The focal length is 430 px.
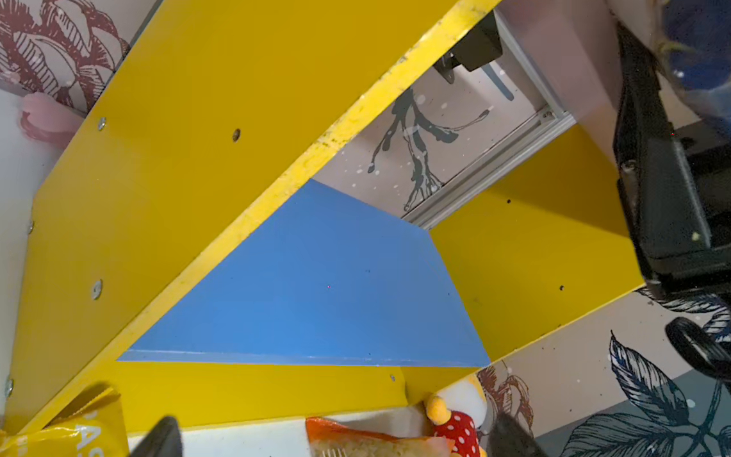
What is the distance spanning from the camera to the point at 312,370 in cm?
53.5

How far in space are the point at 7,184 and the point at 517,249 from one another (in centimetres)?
58.5

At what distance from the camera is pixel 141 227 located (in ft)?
0.730

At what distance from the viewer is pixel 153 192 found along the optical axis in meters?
0.223

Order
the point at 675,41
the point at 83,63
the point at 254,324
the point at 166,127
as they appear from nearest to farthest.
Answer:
the point at 675,41 → the point at 166,127 → the point at 254,324 → the point at 83,63

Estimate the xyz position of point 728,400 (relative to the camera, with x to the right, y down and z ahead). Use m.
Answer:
(0.472, 0.206, 0.630)

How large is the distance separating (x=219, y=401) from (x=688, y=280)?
37.6 centimetres

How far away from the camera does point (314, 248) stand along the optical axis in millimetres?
423

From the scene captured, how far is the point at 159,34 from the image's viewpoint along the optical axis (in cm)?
26.9

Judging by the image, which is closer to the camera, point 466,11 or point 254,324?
point 466,11

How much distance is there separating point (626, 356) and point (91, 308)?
0.730 m

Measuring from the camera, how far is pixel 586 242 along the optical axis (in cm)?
56.0

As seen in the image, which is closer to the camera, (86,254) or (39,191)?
(86,254)

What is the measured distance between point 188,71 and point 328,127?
12.7 cm

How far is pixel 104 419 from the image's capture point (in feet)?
1.000

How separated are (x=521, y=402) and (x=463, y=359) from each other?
1.008 ft

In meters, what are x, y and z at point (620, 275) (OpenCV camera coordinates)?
(0.292, 0.048, 0.533)

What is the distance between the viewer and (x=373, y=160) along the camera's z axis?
0.786 metres

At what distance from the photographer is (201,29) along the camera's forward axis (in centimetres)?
23.0

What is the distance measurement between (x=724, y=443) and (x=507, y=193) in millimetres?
402

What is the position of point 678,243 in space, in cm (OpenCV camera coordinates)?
(11.4, 0.4, 16.9)

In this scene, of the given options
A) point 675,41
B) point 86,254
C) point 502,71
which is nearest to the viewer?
point 675,41

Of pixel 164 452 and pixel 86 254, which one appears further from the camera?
pixel 86 254
